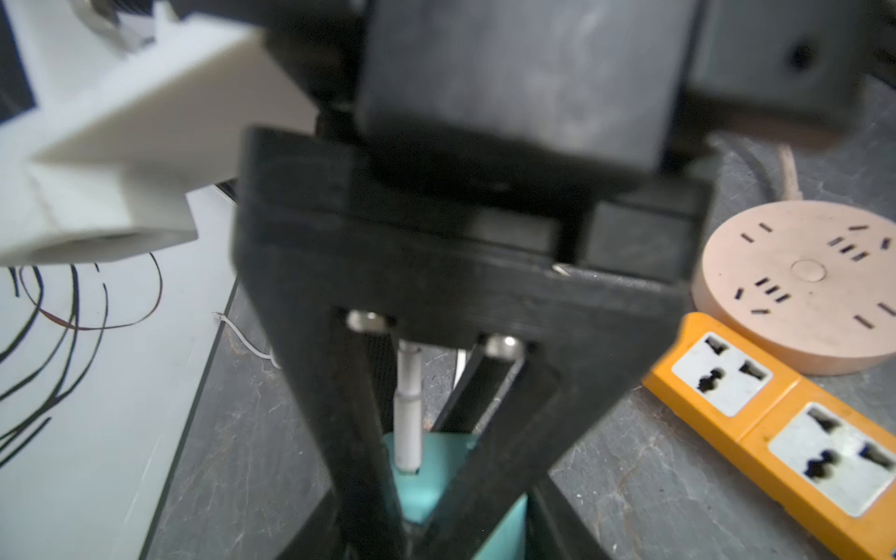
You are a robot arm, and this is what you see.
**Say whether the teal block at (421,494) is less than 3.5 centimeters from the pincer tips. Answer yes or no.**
Yes.

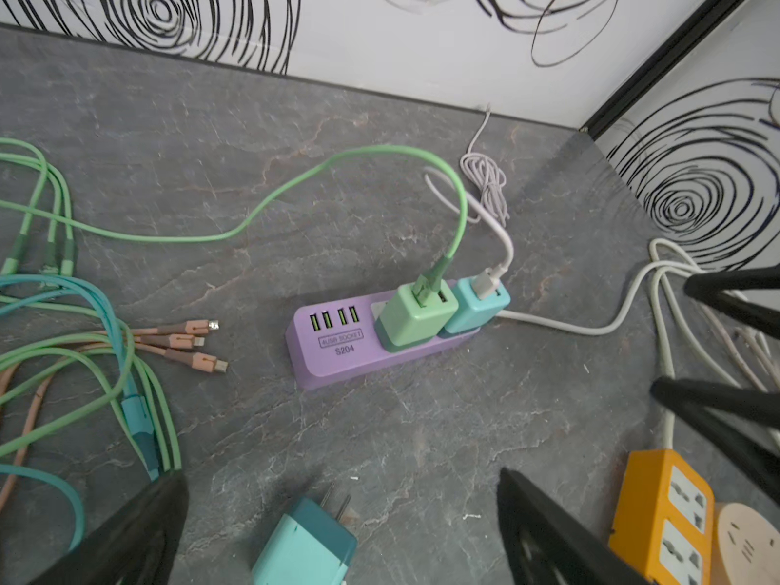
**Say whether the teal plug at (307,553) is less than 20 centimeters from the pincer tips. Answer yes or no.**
Yes.

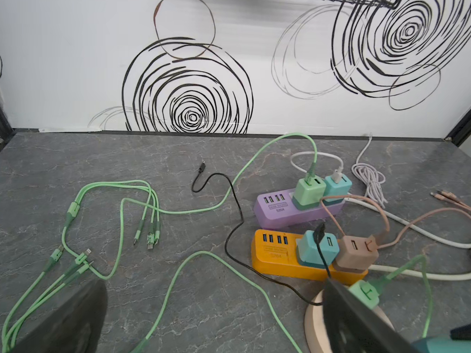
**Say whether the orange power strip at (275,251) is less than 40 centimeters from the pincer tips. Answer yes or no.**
Yes.

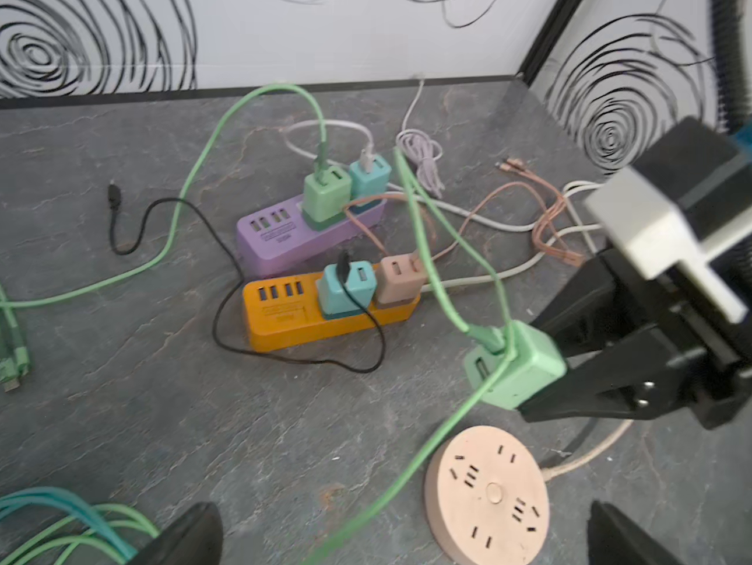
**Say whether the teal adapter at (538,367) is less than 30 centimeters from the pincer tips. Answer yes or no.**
Yes.

